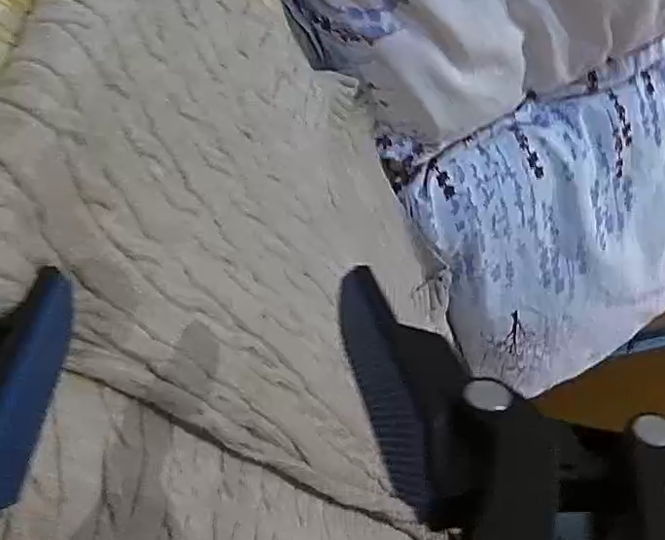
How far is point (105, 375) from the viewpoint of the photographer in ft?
0.43

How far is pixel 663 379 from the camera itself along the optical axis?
5.935ft

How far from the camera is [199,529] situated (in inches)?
6.42

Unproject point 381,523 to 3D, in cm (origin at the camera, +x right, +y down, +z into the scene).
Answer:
(3.3, 14.4, 31.7)

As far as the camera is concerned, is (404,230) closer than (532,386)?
Yes

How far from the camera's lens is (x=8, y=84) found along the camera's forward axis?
114 mm

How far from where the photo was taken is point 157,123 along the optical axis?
6.24 inches

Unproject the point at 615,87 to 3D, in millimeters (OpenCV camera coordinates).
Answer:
(223, -124, 408)

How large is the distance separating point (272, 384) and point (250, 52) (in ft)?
0.41

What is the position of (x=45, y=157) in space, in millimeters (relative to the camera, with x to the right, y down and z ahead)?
(-62, -23, 118)

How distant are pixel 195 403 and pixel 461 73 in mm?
246

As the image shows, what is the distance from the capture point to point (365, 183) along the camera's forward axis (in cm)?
34.5

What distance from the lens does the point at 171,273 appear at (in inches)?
6.22

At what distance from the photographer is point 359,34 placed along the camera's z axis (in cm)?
28.9

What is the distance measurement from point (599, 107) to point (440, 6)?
0.20 meters

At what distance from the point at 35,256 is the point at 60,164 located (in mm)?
24

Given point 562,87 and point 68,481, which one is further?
point 562,87

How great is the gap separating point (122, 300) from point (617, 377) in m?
2.07

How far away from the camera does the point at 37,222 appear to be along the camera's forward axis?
11.5 centimetres

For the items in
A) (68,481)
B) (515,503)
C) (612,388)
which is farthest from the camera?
(612,388)

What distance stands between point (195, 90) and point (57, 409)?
0.11 m

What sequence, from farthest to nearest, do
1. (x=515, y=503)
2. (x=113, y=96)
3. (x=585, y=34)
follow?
(x=585, y=34) → (x=113, y=96) → (x=515, y=503)
